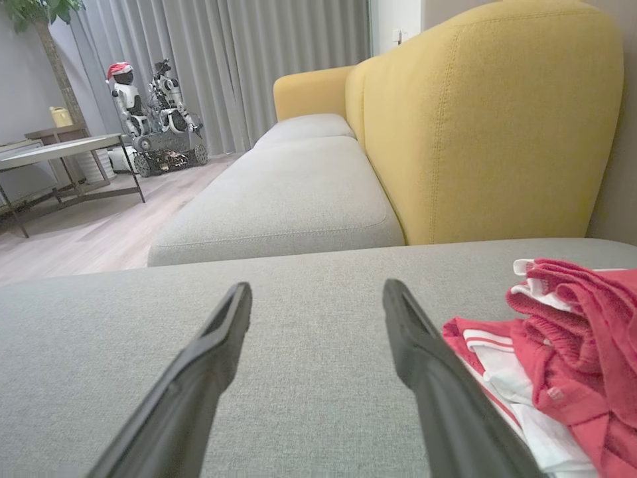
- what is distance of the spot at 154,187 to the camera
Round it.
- about 107 in
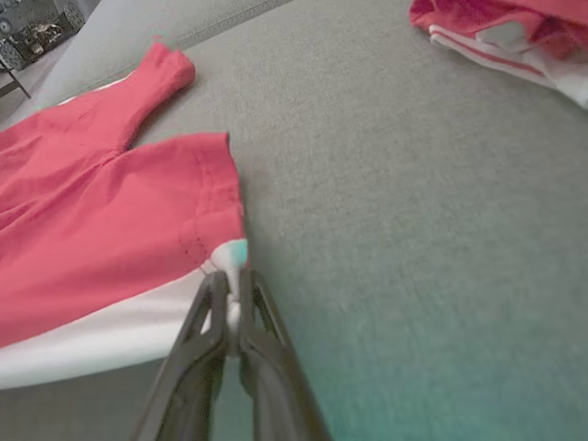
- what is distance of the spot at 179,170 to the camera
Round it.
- about 8 in
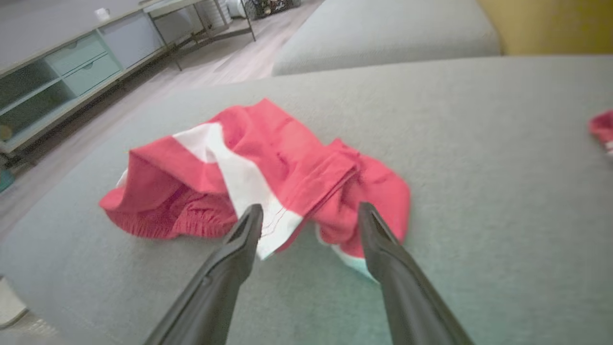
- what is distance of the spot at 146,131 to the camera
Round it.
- about 17 in
